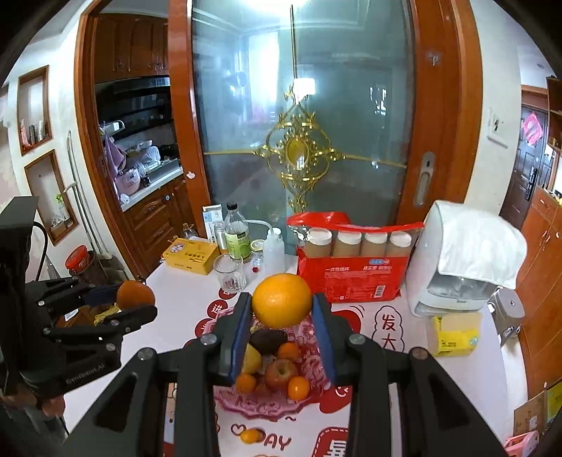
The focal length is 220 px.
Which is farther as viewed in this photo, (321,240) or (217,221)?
(217,221)

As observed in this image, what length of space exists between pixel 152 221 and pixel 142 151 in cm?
59.8

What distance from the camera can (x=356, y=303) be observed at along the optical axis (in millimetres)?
532

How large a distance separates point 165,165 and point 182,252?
46.32 inches

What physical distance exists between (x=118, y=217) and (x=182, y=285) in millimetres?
842

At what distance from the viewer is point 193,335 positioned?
1.524 feet

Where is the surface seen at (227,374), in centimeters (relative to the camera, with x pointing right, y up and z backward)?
(-1.9, -4.6, -6.3)

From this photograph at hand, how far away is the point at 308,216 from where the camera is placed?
0.463 m

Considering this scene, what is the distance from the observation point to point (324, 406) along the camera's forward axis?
0.326 m

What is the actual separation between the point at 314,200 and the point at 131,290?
1.742ft

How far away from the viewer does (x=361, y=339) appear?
0.241 ft

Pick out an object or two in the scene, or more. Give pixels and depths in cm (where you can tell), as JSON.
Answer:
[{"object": "yellow box", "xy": [190, 260], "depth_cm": 62.2}, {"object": "loose tangerine", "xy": [250, 436]}, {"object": "yellow fruit", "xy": [252, 359], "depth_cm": 36.4}, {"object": "plate", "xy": [246, 408], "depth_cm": 28.7}, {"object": "red apple", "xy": [280, 373], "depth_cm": 33.9}, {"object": "glass", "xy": [229, 272]}]

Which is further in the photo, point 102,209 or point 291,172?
point 102,209

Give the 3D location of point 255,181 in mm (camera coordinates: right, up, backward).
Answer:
(-79, 184, -631)

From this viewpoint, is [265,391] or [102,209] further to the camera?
[102,209]

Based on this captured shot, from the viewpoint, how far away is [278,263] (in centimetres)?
60.8

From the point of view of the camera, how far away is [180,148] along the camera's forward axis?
1.949ft

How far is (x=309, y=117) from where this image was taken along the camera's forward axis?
18.63 inches
